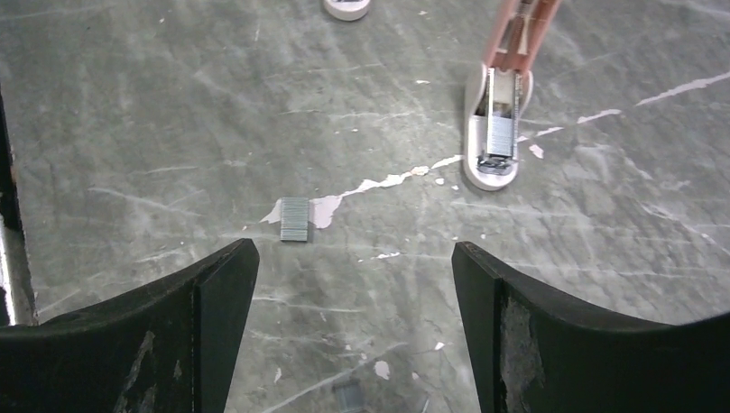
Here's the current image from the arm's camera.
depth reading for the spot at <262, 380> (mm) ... 172
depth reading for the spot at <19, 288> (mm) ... 171
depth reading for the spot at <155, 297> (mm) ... 90
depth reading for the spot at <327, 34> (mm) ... 220
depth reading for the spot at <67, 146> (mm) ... 189
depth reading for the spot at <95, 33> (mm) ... 205
